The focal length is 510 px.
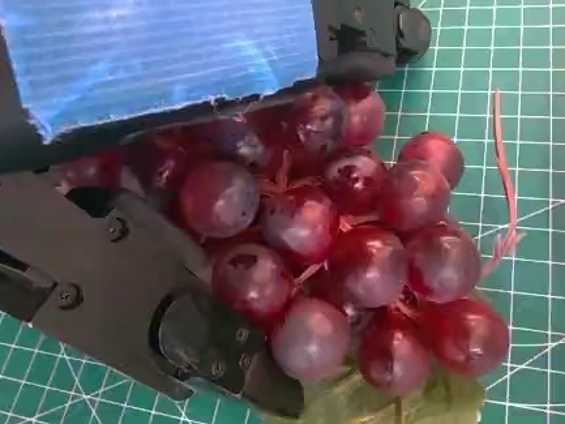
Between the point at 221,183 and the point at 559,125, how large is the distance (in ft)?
0.371

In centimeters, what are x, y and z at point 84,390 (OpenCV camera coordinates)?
(-6.0, 5.4, 16.3)

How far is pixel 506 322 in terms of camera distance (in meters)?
0.134

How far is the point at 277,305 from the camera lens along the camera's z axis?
0.337ft

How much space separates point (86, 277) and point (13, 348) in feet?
0.389

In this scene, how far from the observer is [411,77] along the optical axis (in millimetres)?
178

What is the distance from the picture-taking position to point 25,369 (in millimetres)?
172

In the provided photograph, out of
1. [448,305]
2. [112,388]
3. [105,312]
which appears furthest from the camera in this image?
[112,388]

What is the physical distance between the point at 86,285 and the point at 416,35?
0.129m

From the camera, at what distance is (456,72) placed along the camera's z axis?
17.4cm

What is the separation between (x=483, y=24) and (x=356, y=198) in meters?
0.105

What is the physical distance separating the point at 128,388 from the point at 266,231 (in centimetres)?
7.8

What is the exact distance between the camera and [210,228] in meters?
0.103

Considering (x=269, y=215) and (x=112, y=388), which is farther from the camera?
(x=112, y=388)

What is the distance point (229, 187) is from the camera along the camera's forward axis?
0.104 metres

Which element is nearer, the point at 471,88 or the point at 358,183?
the point at 358,183

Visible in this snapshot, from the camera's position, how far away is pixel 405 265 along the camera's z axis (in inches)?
4.43

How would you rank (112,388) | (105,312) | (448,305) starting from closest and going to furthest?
(105,312), (448,305), (112,388)

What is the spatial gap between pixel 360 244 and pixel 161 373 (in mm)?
48

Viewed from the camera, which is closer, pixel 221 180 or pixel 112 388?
pixel 221 180

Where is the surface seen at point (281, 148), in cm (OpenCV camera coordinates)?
(0.0, -1.5, 12.0)

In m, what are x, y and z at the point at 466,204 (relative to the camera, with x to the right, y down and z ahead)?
(0.056, -0.002, 0.151)

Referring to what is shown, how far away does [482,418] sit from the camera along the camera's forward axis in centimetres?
12.6
